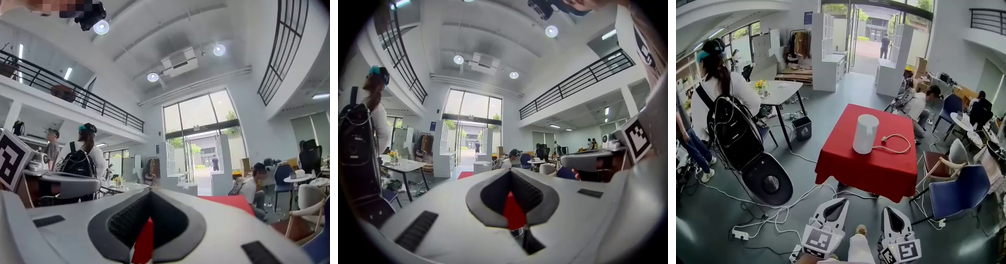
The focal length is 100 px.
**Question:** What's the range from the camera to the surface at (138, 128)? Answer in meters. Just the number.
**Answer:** 4.32

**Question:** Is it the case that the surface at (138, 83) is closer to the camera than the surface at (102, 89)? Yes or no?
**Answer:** no

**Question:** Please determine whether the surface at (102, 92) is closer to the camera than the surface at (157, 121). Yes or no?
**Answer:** yes

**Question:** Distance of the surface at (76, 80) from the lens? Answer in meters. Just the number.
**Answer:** 2.95

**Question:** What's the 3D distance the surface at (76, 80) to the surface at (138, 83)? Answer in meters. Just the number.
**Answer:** 2.85

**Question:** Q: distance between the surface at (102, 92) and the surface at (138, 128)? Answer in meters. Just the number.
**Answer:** 2.13

